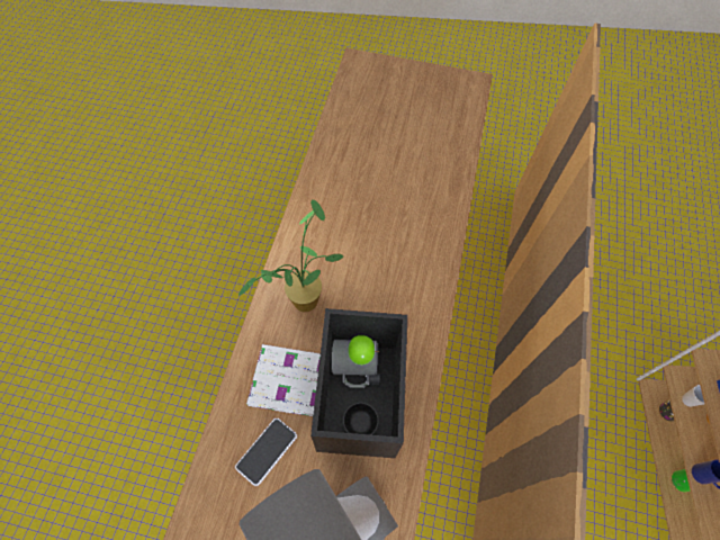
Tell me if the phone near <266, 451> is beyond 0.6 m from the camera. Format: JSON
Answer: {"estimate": true}
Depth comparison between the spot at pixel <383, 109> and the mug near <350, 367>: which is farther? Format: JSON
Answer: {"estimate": "spot at pixel <383, 109>"}
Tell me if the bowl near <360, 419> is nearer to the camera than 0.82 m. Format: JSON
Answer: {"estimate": false}
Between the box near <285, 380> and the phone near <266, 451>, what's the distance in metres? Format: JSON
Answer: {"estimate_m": 0.18}
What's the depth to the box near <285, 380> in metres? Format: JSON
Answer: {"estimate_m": 1.37}
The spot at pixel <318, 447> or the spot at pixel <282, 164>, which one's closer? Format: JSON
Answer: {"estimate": "spot at pixel <318, 447>"}
